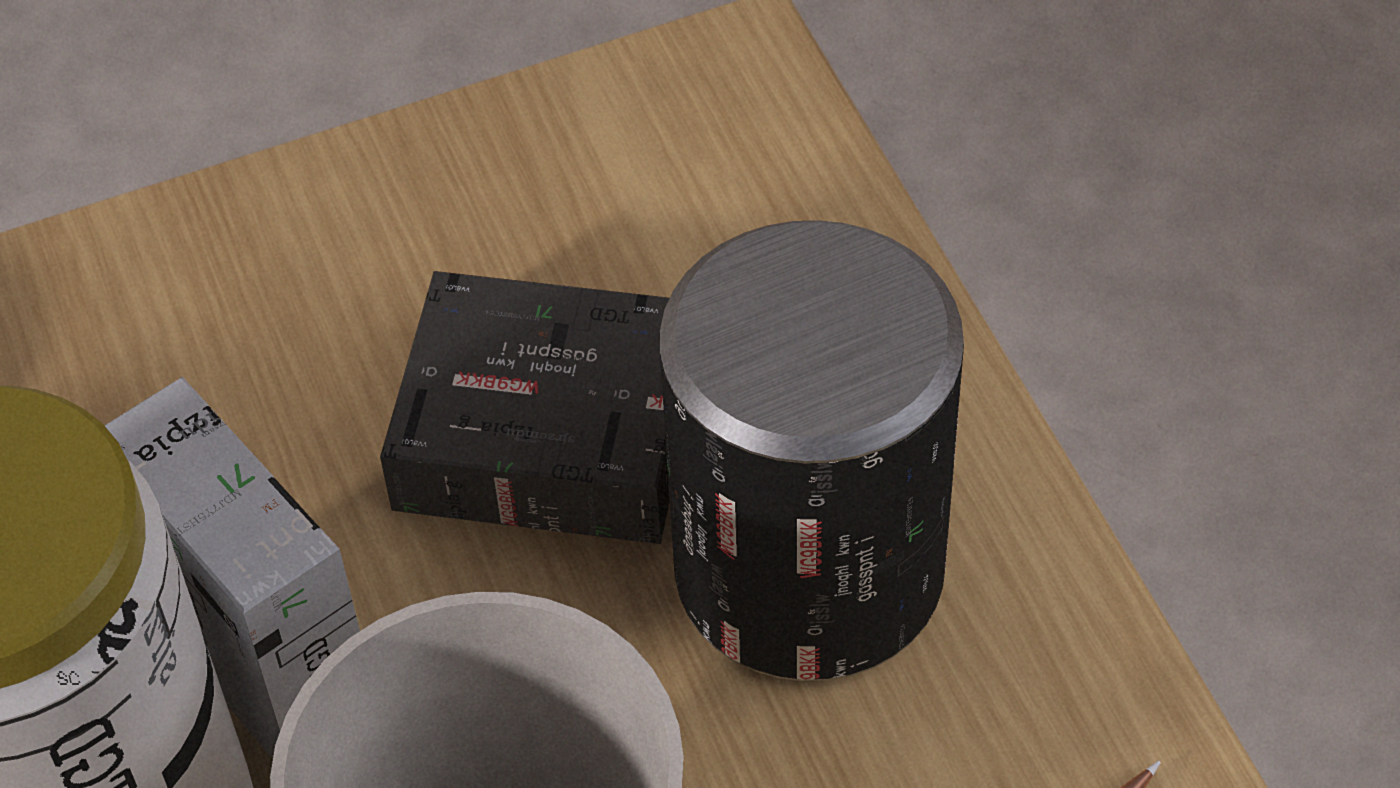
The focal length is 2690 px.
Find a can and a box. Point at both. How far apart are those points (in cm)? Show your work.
Can: at (810, 445), depth ~ 63.3 cm
Box: at (533, 409), depth ~ 74.2 cm
Offset across the image ~ 7.2 cm
Depth offset = 74.2 - 63.3 = 10.9 cm
Total distance = sqrt(offset across the image**2 + depth offset**2) = sqrt(7.2**2 + 10.9**2) = 13.1 cm
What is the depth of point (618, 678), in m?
0.62
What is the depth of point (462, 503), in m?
0.75
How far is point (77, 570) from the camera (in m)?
0.57
